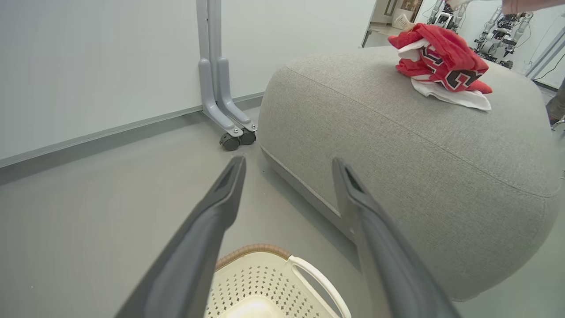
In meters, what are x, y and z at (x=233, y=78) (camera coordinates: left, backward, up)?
(0.185, -0.796, 0.273)

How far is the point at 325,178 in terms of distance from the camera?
1.425 feet

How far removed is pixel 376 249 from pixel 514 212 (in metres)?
0.328

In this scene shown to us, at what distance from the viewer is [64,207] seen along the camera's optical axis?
0.477 metres

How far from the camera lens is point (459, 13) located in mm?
2955

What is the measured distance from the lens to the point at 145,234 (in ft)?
1.530

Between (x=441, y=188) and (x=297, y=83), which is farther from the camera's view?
(x=297, y=83)

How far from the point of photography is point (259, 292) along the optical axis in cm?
39.0

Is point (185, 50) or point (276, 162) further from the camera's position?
point (185, 50)

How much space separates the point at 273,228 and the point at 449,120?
1.363 feet

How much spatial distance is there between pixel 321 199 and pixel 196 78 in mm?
550

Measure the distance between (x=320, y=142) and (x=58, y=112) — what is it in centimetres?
61.6

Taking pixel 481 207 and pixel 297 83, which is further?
pixel 297 83

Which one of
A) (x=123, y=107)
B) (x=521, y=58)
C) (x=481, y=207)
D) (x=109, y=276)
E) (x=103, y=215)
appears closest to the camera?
(x=481, y=207)

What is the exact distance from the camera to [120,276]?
39.8 centimetres

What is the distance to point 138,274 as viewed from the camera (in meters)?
0.406

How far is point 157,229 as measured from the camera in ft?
1.572

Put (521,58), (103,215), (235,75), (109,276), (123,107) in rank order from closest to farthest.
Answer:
1. (109,276)
2. (103,215)
3. (123,107)
4. (235,75)
5. (521,58)

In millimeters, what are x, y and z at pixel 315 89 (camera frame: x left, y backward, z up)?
(-62, -417, 121)

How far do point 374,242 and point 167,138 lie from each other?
2.518 ft

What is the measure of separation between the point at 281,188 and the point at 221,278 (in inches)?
13.13

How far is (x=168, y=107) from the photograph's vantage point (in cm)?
68.2

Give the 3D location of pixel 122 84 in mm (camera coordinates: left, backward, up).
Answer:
(424, -558, 181)
